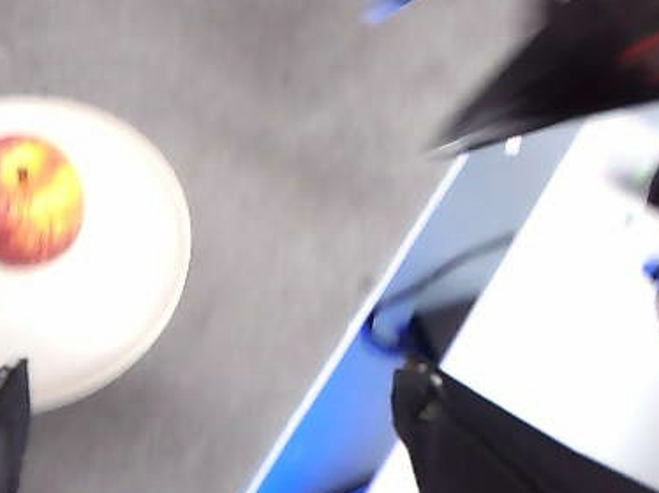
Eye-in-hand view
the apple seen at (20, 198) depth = 43 cm.
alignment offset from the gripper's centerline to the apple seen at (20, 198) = Left by 10 cm and down by 7 cm.
